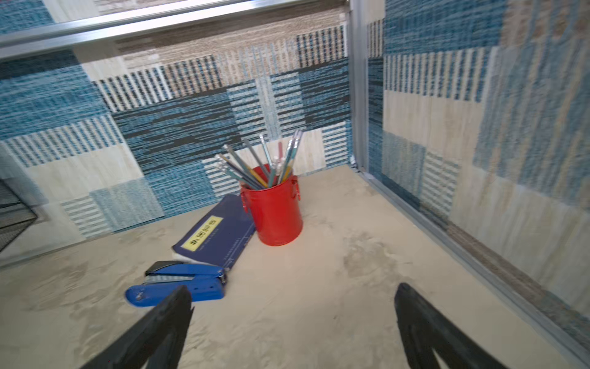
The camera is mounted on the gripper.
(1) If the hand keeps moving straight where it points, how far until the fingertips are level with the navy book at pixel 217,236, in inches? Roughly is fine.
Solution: 10 inches
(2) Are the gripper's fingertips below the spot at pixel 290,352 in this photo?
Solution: no
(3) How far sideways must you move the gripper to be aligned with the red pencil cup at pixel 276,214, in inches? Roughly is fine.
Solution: left by 1 inch
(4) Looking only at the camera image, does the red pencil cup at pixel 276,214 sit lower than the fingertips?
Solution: no
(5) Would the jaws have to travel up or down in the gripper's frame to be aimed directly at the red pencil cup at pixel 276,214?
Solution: down
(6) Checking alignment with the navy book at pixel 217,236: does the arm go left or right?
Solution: left
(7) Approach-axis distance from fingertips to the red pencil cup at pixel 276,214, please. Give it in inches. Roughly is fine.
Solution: 9 inches
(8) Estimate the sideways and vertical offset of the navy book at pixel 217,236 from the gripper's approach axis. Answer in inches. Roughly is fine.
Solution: left by 6 inches, then down by 7 inches
